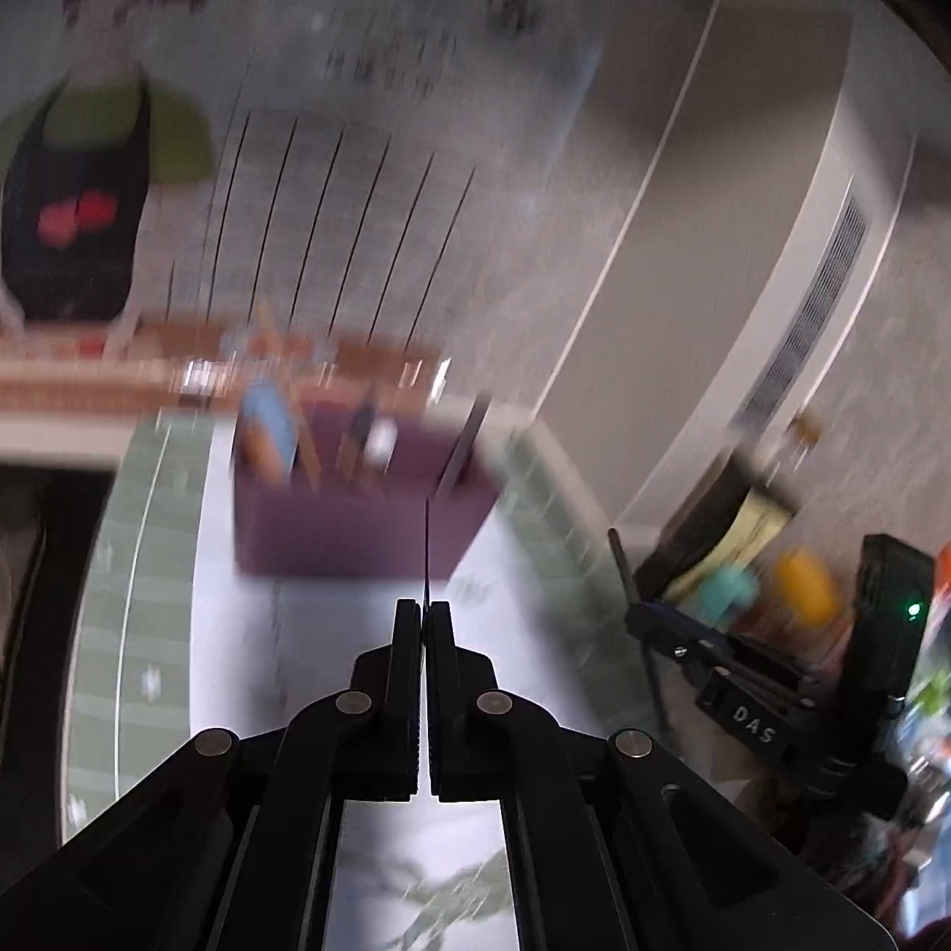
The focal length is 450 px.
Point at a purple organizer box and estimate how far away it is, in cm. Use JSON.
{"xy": [342, 529], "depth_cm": 30.3}
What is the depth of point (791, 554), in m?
0.319
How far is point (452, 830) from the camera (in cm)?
22.9
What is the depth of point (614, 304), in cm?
41.8
